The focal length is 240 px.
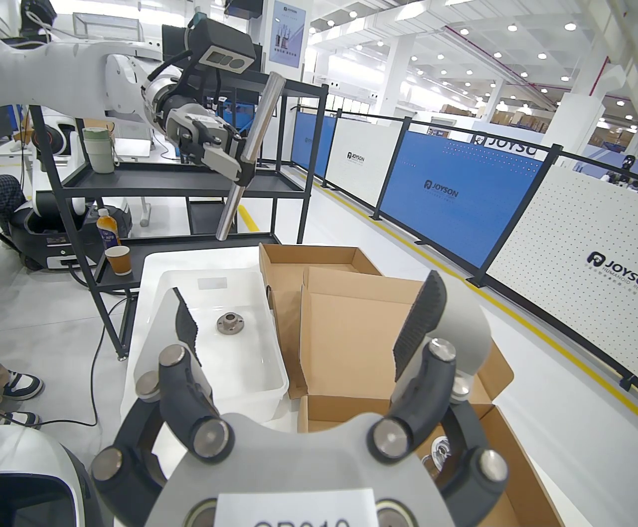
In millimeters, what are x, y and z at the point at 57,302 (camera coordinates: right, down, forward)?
(-1413, 234, 1266)

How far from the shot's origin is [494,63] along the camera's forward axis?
393.0cm

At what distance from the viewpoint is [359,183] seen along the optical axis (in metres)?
3.179

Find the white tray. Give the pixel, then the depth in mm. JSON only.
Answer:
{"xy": [244, 363], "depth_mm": 419}

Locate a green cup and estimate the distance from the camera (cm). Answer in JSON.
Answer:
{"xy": [98, 148], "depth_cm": 81.6}

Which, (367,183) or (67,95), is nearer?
(67,95)

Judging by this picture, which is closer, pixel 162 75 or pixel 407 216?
pixel 162 75

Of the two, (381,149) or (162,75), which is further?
(381,149)

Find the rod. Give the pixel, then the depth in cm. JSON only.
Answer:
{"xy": [250, 148], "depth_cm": 26.8}

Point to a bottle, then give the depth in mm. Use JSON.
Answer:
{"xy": [104, 226], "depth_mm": 1004}

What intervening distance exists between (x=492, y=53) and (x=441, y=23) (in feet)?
4.574

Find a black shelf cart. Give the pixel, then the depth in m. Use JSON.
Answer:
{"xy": [174, 182], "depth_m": 0.855}

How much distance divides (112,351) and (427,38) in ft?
19.588

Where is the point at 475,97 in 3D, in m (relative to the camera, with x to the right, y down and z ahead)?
(3.624, -3.582, 4.931)

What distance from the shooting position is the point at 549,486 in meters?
0.308

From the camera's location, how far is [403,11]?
3.199 meters

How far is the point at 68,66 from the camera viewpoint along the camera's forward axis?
0.299 meters

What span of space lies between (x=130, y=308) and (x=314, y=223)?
1759mm

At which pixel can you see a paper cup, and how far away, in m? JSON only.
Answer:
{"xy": [120, 258], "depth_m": 0.983}

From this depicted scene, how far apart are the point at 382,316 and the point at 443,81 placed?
21.106 ft

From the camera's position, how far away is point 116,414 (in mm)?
875

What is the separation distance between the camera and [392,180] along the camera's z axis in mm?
2725

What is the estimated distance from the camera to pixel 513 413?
3.318 ft
